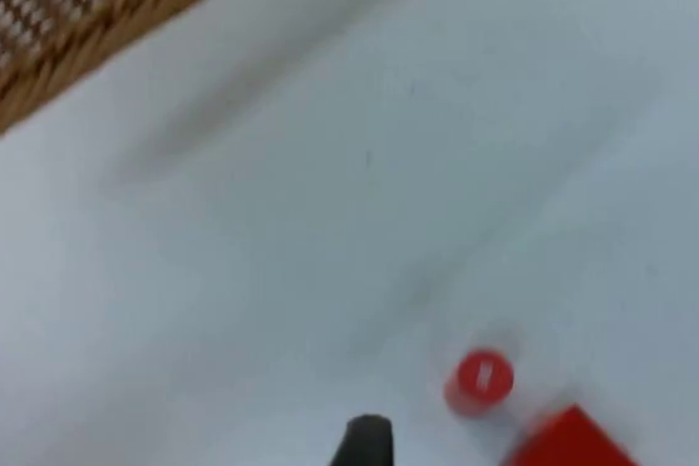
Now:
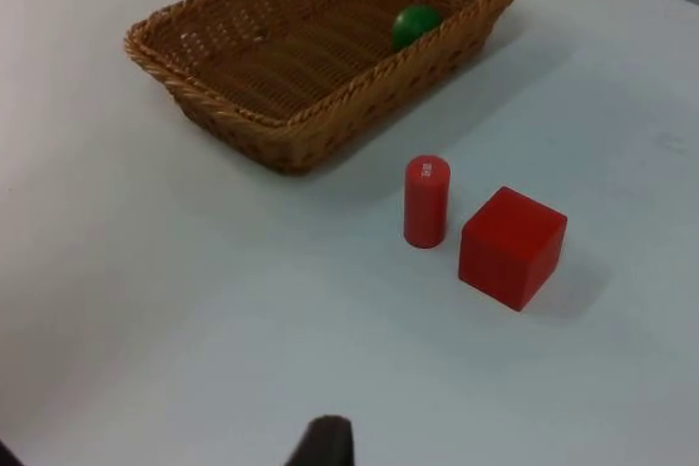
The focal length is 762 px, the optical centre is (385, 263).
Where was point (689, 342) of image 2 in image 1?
out of view
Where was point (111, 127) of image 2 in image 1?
[123, 137]
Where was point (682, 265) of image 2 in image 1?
out of view
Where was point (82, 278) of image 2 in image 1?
[76, 382]
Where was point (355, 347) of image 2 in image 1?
out of view
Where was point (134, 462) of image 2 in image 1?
out of view
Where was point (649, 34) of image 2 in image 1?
out of view
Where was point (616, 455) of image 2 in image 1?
out of view
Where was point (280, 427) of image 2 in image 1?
out of view
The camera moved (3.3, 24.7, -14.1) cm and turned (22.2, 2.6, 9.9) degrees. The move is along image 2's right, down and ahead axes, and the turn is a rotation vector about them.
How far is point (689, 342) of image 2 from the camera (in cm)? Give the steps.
Same point in image 1: out of view, so can't triangulate
Depth ≈ 46.8 cm
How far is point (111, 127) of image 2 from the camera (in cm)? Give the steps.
Same point in image 1: (123, 137)
Lens distortion: small
Without the rotation = (123, 137) rotated by (-22.2, -2.6, -9.9) degrees = (85, 488)
Disparity in y = 488 - 127 = 361 px
Pixels from centre = 488 - 263 = 225 px
Depth = (focal length × move down - pixels from centre × move ahead) / disparity = (762 × 24.7 - 225 × (-14.1)) / 361 = (18821.4 - (-3172.5)) / 361 = 21993.9 / 361 = 60.9 cm
